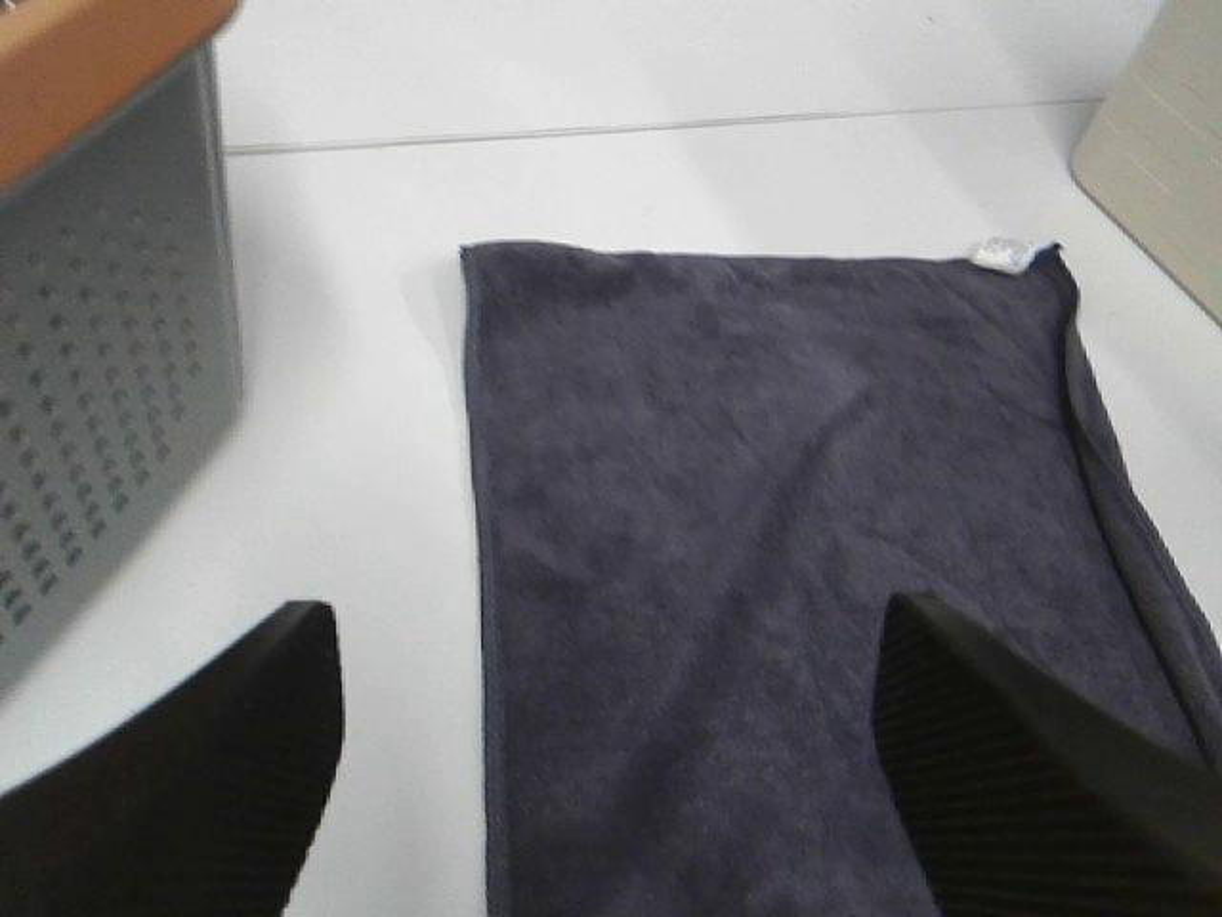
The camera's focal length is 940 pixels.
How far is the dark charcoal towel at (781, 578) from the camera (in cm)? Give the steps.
True span ≈ 28.7 cm
Edge pixels: (483, 583), (1174, 572)
Span in the image = √((1174 - 483)² + (583 - 572)²) = 691 px
Depth = focal length × true span / span in the image = 940 × 28.7 / 691 = 39.0 cm
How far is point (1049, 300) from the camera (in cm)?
50.8
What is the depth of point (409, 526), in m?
0.352
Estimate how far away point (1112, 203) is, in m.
0.571
